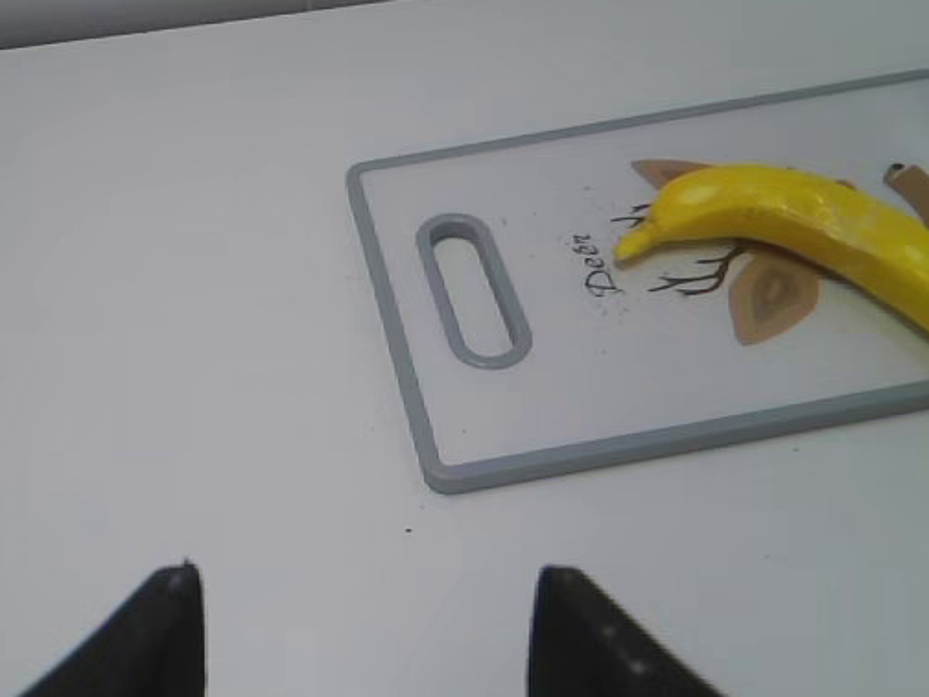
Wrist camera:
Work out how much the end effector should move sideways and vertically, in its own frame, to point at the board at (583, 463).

right 9.8 cm / down 9.2 cm

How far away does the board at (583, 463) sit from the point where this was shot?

around 39.2 cm

